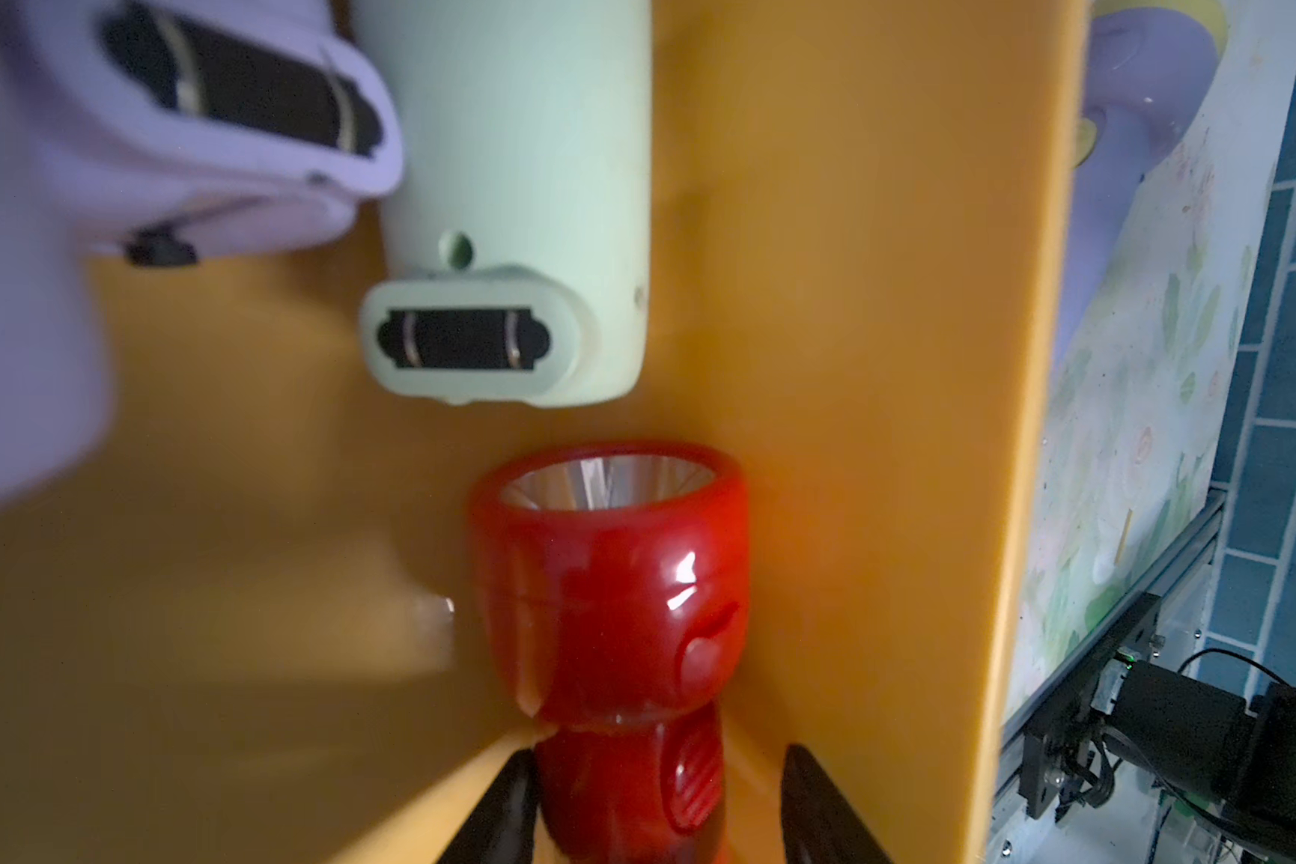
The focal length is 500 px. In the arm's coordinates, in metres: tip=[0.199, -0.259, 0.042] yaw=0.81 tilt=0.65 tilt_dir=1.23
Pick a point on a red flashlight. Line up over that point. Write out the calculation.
Red flashlight: at (653, 579)
Going straight down, the gripper lands at: (660, 754)
Error right in the image ≈ -0.012 m
Error up in the image ≈ 0.042 m
Image right, in the arm's axes = (cos(yaw), sin(yaw)) = (cos(0.81), sin(0.81)) = (0.689, 0.724)
Image up, in the arm's axes = (-sin(yaw), cos(yaw)) = (-0.724, 0.689)
Move = error right × image right + error up × image up = -0.012 × (0.689, 0.724) + 0.042 × (-0.724, 0.689) = (-0.039, 0.020) m
Goal = tip + move = (0.199, -0.259) + (-0.039, 0.020) = (0.160, -0.239) m
Length of the move = √((-0.039)² + 0.020²) = 0.044 m
Lined up already (within 0.02 m)? 0.044 ≥ 0.02, so no
